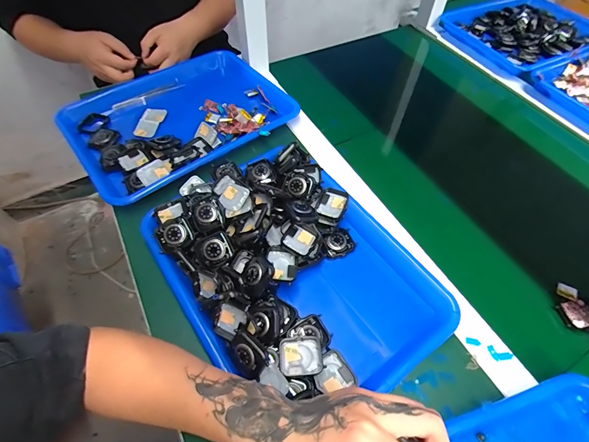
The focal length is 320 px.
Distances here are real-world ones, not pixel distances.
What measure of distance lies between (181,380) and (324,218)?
235mm

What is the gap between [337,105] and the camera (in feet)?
2.757

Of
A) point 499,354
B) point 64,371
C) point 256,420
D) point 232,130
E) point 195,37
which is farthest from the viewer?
point 195,37

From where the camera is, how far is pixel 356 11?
53.11 inches

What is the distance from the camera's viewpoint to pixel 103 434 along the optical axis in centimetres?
90.1

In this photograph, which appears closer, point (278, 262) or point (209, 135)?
point (278, 262)

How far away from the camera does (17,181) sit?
1.178 metres

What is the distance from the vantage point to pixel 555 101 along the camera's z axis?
595mm

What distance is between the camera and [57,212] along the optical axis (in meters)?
1.292

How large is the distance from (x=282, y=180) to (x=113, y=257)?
39.32 inches

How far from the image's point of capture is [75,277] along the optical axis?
114.8 cm

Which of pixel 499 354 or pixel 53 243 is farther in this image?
pixel 53 243

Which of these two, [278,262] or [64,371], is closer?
[64,371]

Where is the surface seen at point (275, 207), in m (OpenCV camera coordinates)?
(-0.024, -0.017, 0.412)

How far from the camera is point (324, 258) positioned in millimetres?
409

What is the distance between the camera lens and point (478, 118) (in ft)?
5.270

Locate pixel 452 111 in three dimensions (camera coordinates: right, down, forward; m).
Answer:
(0.816, -0.565, 1.676)

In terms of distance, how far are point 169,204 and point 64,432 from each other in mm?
879

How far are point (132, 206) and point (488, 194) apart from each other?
91.0 cm

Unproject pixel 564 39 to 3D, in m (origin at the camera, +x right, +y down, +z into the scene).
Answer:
(0.572, -0.385, 0.688)

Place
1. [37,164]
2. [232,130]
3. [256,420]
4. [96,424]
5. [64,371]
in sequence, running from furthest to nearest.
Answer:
[37,164] > [96,424] > [232,130] > [64,371] > [256,420]

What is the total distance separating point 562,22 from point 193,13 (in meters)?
0.817

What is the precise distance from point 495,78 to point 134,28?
3.020 feet
